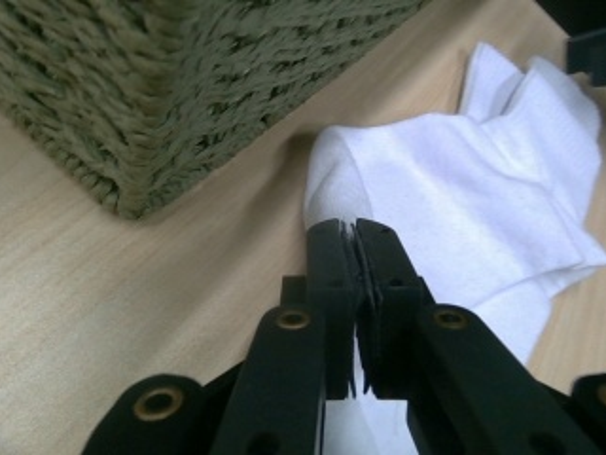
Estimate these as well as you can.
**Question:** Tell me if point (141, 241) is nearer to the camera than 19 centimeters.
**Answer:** Yes

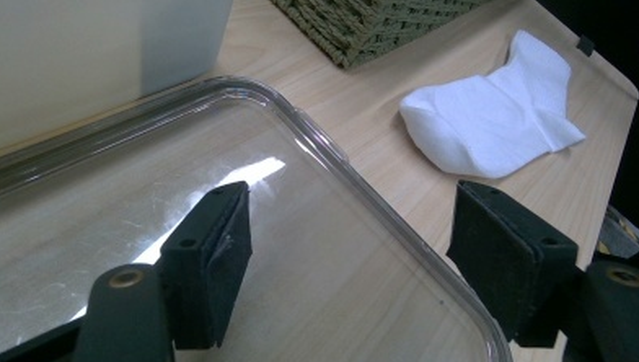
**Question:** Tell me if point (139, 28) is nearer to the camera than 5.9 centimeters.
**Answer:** No

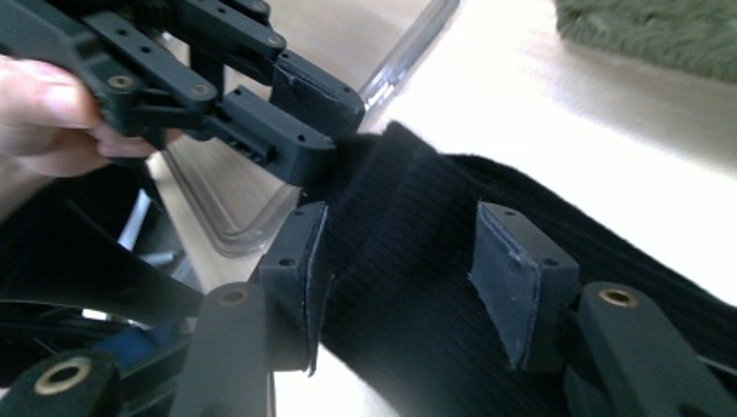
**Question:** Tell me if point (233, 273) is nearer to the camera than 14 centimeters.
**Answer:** No

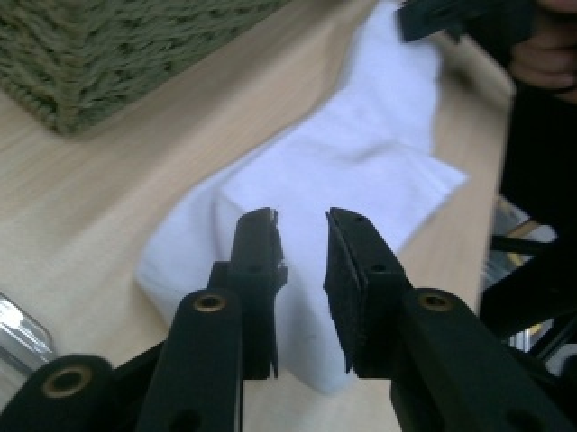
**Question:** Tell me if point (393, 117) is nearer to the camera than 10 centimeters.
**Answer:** No

